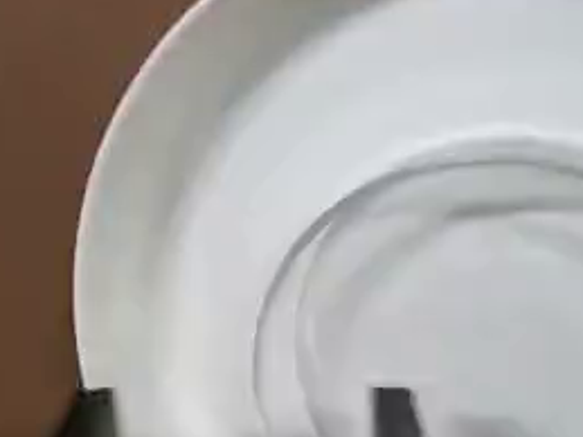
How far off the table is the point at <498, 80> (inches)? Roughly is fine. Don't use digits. zero inches
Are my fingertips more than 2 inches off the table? nope
